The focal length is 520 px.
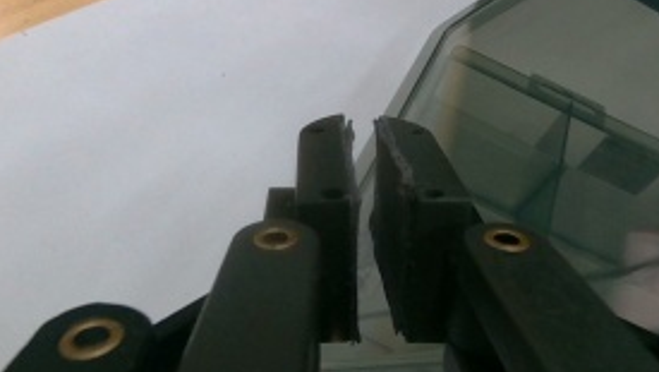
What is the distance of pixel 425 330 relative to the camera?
0.092 meters

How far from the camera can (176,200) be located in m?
0.221

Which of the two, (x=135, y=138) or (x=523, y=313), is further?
(x=135, y=138)

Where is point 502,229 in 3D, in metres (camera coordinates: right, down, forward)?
(0.028, 0.007, 0.083)

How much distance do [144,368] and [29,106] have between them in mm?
215

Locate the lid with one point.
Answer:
[600, 68]

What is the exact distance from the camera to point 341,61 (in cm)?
30.5

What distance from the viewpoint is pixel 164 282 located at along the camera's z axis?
198mm

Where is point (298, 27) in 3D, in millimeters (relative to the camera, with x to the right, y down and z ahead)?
(-19, -94, 316)

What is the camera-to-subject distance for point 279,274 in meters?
0.072

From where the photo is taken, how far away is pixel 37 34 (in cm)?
26.4

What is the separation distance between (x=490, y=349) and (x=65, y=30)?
0.273 meters

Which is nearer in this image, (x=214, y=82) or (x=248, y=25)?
(x=214, y=82)

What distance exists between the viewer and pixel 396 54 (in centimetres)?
32.2

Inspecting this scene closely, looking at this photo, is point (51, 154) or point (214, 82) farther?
point (214, 82)

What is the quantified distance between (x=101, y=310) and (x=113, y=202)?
0.516 feet

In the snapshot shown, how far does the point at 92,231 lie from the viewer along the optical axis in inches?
8.04

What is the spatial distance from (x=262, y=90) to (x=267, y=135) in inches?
1.27
